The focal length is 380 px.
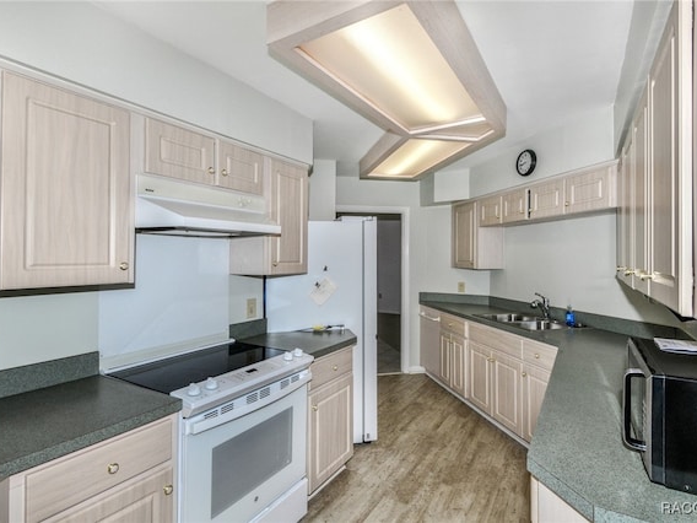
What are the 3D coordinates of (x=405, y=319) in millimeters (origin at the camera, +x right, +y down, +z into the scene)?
(686, 697, 4525)

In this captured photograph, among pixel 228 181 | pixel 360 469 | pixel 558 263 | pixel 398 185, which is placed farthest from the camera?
pixel 398 185

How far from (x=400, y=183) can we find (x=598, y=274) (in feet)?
7.68

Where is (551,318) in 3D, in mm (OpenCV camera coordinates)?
(1780, 499, 3272)

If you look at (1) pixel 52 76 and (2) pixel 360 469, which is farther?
(2) pixel 360 469

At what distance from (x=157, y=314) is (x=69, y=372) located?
0.46m

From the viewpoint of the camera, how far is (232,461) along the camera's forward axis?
5.49ft

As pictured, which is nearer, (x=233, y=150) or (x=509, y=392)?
(x=233, y=150)

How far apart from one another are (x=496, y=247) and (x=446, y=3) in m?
2.91

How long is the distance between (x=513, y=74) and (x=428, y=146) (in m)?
1.18

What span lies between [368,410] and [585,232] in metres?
2.23

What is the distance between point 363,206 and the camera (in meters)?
4.43

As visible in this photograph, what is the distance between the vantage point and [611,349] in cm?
224

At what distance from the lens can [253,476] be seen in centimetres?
177

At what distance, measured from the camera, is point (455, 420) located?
3.34m

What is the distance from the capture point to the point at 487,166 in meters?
3.65

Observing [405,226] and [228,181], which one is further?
[405,226]

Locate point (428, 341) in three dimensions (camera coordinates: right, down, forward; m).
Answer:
(0.92, 0.92, 4.31)

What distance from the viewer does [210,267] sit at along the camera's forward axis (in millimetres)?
2370

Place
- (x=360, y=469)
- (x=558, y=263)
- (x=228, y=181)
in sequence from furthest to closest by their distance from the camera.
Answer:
(x=558, y=263) > (x=360, y=469) > (x=228, y=181)

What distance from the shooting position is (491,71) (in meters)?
1.99

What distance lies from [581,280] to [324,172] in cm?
244

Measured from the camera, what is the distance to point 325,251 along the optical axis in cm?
277
